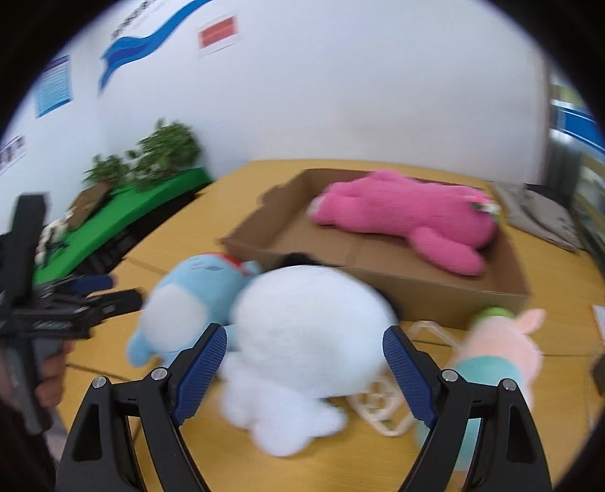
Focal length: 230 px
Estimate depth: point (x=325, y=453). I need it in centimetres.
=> 17.7
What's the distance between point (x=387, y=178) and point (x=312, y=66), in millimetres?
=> 702
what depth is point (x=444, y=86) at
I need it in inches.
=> 21.7
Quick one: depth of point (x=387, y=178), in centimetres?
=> 39.5
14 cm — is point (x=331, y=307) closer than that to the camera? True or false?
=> False
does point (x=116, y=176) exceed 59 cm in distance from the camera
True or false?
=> True
